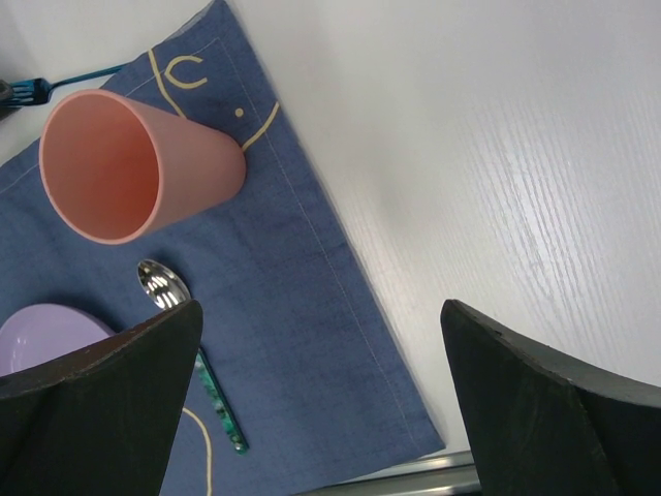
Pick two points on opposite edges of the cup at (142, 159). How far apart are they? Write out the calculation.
Real size ≈ 8.5 cm
Edges: (112, 244), (160, 109)
Size in pixels = √((160 - 112)² + (244 - 109)²) = 143 px
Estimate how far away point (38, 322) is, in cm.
42.0
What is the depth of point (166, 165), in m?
0.224
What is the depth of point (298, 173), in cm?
32.9
